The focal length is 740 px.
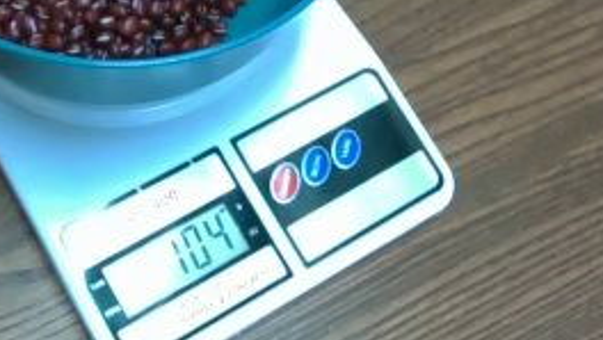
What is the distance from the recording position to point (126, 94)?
23.1 centimetres

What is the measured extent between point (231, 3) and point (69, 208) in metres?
0.096

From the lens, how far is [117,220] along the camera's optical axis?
0.853ft

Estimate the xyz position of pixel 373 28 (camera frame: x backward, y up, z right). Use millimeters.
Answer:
(-340, 62, 30)

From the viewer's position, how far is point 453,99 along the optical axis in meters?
0.336

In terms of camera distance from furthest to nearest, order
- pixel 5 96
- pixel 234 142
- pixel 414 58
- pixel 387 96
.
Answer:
pixel 414 58 → pixel 387 96 → pixel 234 142 → pixel 5 96

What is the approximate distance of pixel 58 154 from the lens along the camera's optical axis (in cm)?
26.1

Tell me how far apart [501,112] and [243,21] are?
0.415ft

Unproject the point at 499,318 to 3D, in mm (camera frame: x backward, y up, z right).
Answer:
(-305, -57, 73)

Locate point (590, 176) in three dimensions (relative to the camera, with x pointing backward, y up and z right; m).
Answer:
(-0.338, -0.003, 0.117)

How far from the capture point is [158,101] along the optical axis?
25.1cm

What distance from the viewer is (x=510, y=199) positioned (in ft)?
1.067

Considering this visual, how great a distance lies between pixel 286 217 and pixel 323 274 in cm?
2.5

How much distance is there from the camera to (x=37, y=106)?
0.248 meters

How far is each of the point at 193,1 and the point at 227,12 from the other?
14 mm

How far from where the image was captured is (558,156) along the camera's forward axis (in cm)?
33.8

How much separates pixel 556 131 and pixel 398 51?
0.243 ft

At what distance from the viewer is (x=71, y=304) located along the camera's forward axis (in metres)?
0.264

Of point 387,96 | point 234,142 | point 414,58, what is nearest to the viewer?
point 234,142

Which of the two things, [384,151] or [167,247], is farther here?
[384,151]

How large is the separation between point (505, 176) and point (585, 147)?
0.040m

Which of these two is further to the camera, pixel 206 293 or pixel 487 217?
pixel 487 217

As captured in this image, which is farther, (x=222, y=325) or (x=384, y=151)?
(x=384, y=151)
